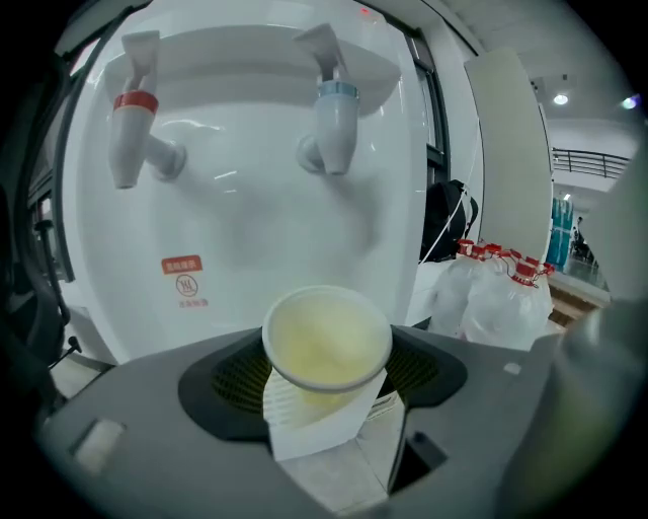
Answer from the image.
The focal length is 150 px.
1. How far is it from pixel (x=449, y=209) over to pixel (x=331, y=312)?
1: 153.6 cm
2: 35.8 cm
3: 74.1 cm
3
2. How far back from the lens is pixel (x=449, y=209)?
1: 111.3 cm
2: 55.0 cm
2
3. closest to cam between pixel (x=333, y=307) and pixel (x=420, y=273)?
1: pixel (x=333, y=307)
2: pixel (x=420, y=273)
1
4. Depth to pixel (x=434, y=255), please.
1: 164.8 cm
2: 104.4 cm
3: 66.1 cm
3
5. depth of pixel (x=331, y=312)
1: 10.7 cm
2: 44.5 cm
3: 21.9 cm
1
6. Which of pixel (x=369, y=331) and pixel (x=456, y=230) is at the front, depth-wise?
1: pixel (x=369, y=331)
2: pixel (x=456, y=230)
1
